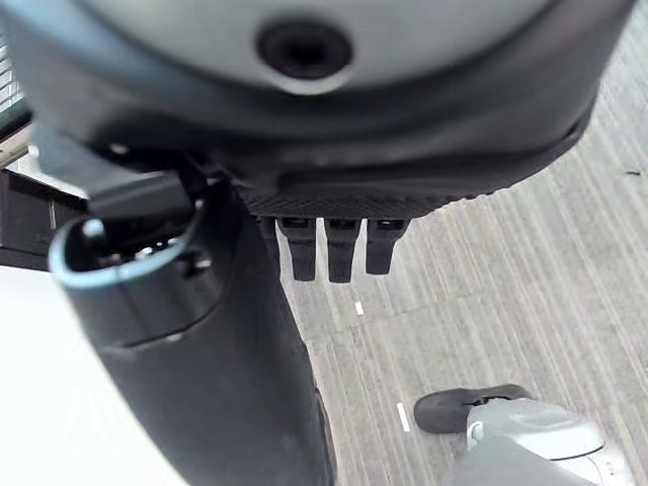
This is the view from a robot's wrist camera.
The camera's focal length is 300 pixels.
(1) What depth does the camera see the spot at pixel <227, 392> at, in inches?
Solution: About 2.5 in
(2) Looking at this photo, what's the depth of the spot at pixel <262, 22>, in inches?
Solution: About 1.5 in
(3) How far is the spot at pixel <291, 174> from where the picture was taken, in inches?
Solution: About 2.3 in
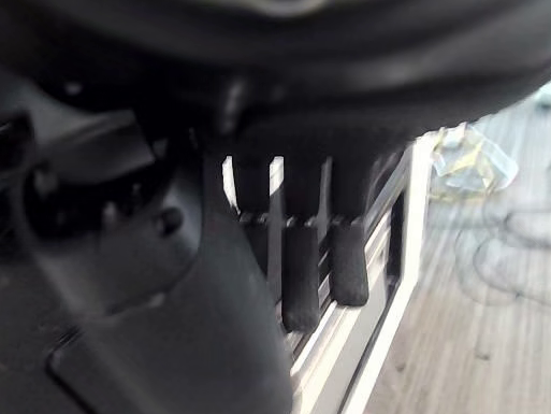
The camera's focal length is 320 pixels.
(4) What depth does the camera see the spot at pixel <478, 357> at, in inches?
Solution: About 26.0 in
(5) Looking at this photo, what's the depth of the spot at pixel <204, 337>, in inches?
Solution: About 2.6 in
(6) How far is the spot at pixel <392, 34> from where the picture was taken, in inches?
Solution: About 1.8 in
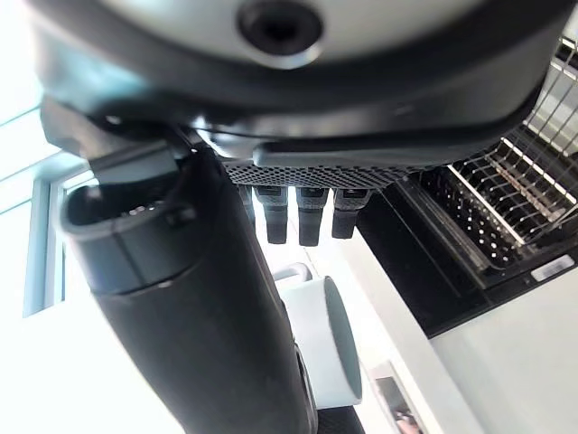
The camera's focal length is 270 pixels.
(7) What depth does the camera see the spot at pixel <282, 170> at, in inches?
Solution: About 3.1 in
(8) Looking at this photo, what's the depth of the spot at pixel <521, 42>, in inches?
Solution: About 1.6 in
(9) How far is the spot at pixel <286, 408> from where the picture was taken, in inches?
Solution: About 3.3 in
